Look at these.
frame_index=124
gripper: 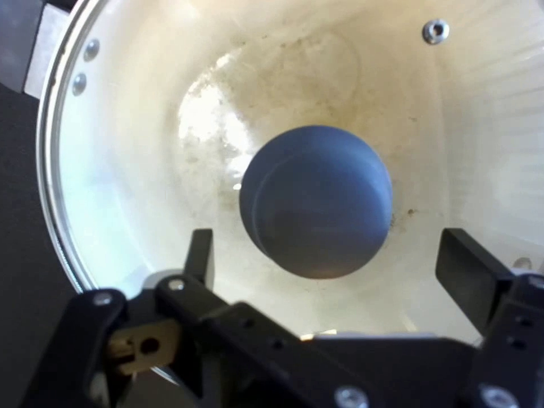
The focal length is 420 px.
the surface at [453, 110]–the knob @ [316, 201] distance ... 13.0 centimeters
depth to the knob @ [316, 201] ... 16.9 centimeters
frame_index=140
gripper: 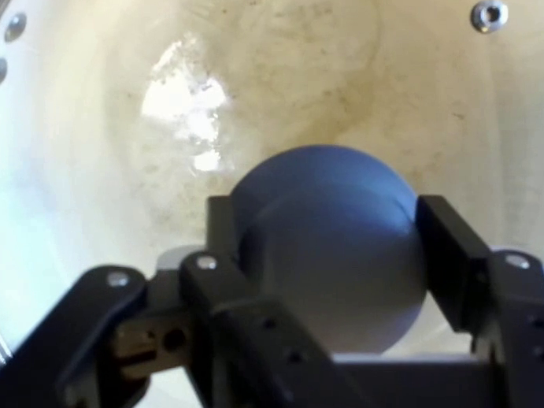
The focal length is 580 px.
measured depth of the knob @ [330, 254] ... 15.4 centimeters
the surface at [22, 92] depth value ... 21.9 centimeters
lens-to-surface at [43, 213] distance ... 24.3 centimeters
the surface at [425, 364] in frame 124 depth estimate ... 9.0 centimeters
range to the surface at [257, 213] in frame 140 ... 15.6 centimeters
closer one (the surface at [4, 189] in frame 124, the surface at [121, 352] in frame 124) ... the surface at [121, 352] in frame 124
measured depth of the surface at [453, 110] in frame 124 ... 24.8 centimeters
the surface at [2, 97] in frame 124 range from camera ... 27.3 centimeters
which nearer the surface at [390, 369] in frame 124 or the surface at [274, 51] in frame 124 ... the surface at [390, 369] in frame 124
